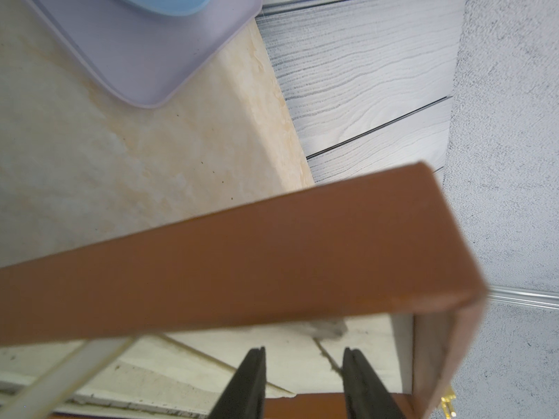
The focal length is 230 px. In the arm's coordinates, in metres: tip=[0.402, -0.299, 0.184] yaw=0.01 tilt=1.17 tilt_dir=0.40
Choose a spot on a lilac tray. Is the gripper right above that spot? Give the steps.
Lilac tray: at (157, 53)
Where the gripper would land: (297, 354)
Offset right in the image ≈ 0.061 m (measured parallel to the ground, though from here the point appears left of the landing spot)
Offset up in the image ≈ 0.169 m
Image right, in the arm's axes = (cos(yaw), sin(yaw)) = (cos(0.01), sin(0.01)) = (1.000, 0.010)
Image up, in the arm's axes = (-sin(yaw), cos(yaw)) = (-0.010, 1.000)
Move = offset right · image right + offset up · image up = 0.061 · (1.000, 0.010) + 0.169 · (-0.010, 1.000) = (0.059, 0.170) m
Goal = tip + move = (0.402, -0.299) + (0.059, 0.170) = (0.461, -0.129) m
Distance to move = √(0.059² + 0.170²) = 0.180 m
Lined up (within 0.02 m)? 0.180 ≥ 0.02, so no
